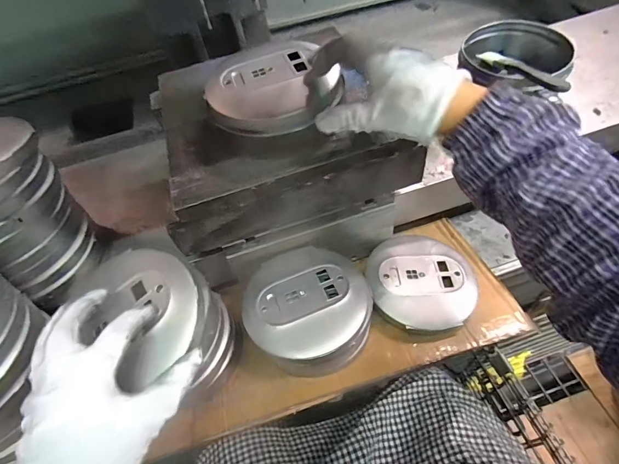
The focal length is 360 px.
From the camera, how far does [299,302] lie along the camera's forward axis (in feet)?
1.272

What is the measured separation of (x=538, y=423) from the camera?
24.18 inches

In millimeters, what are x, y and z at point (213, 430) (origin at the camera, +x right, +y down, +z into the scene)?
(-104, 215, 393)

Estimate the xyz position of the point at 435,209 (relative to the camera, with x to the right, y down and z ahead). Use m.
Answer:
(0.192, -0.035, 0.551)

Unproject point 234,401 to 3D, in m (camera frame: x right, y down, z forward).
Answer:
(-0.085, 0.191, 0.407)

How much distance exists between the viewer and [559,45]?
46.9 cm

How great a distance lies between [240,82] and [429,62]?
0.587ft

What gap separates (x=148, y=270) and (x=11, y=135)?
199mm

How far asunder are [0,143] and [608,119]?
0.724m

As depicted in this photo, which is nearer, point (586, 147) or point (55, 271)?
point (586, 147)

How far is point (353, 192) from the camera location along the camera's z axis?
40.4 cm

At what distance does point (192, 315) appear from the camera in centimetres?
29.2

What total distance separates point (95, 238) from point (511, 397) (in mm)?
740

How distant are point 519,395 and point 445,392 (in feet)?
0.459

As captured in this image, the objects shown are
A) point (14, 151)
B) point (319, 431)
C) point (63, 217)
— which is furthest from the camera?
point (319, 431)

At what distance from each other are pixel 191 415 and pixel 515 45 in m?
0.630

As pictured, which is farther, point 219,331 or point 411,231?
point 411,231

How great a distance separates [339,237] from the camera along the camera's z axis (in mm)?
469

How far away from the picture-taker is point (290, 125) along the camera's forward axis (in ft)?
1.119

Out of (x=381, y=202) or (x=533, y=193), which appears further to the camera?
(x=381, y=202)

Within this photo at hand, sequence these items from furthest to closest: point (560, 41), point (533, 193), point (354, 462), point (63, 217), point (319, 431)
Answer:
1. point (319, 431)
2. point (354, 462)
3. point (560, 41)
4. point (63, 217)
5. point (533, 193)

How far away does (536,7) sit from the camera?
887mm

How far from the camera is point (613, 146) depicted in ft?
1.861
